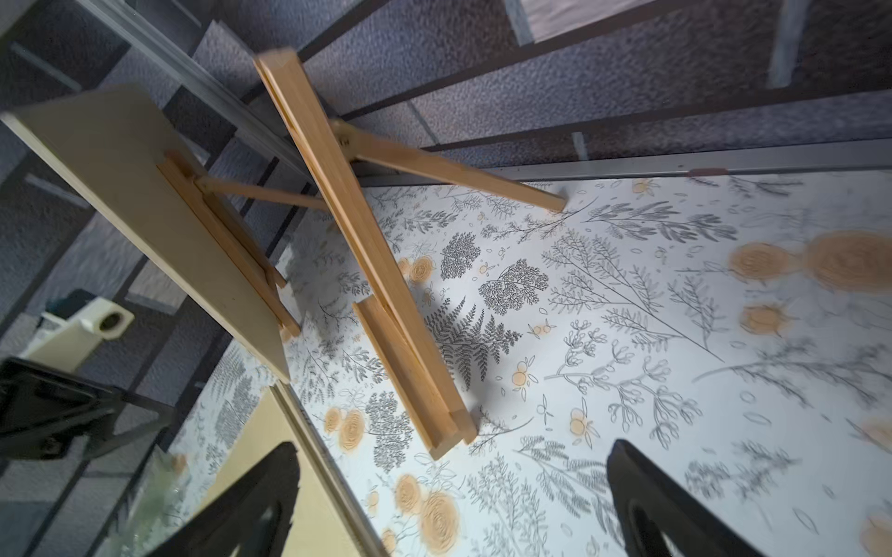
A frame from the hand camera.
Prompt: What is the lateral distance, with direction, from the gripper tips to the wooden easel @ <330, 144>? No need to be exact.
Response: left 0.06 metres

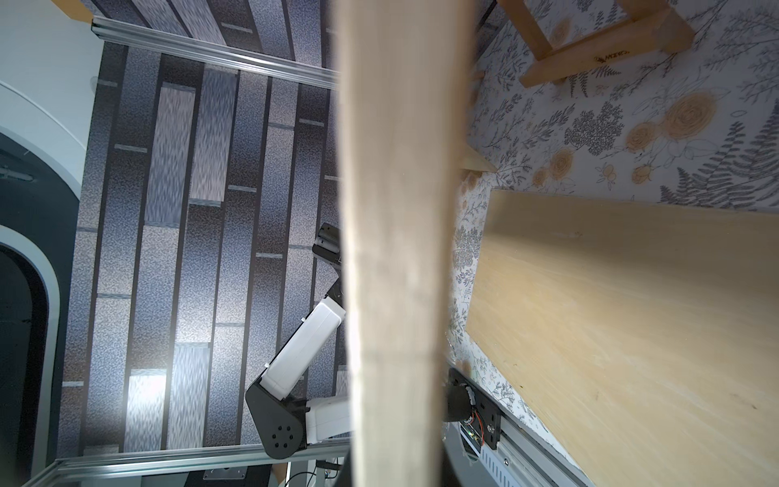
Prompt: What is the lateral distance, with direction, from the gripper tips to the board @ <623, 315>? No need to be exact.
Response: right 0.24 metres

